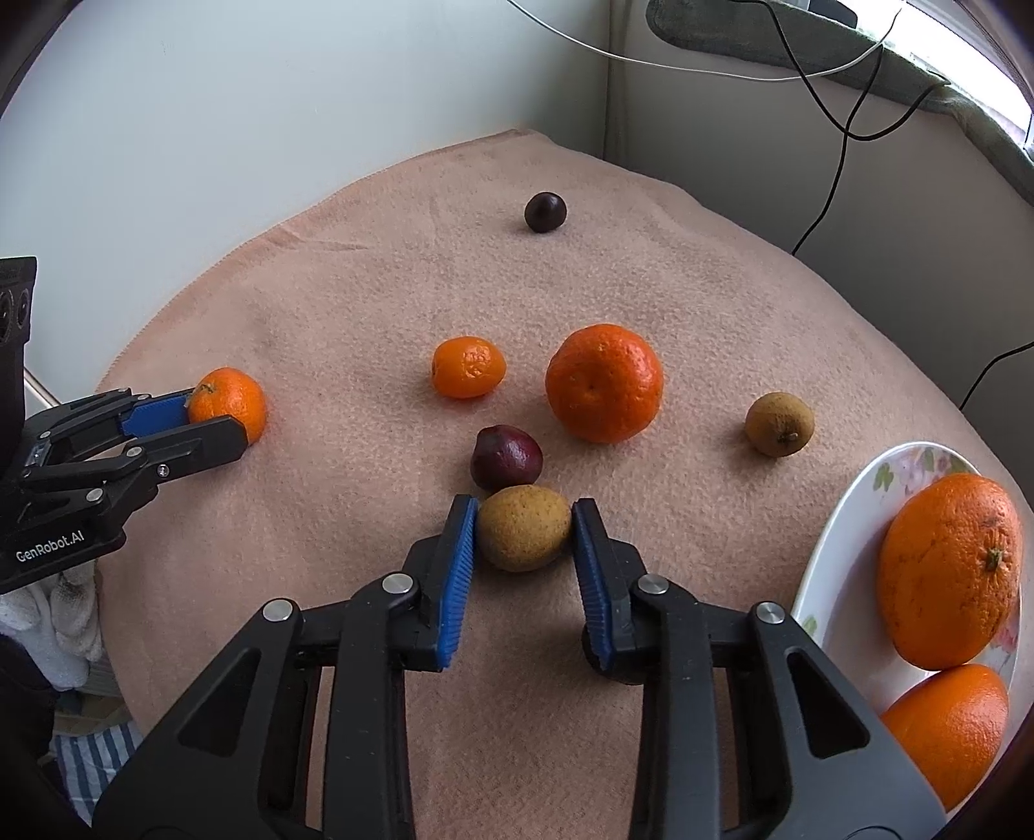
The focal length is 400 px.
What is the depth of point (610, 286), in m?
0.189
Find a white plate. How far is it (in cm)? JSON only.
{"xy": [841, 517], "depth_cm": 9.0}
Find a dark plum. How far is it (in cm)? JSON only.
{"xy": [506, 458], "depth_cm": 12.6}
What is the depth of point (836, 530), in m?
0.089
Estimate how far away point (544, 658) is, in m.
0.102
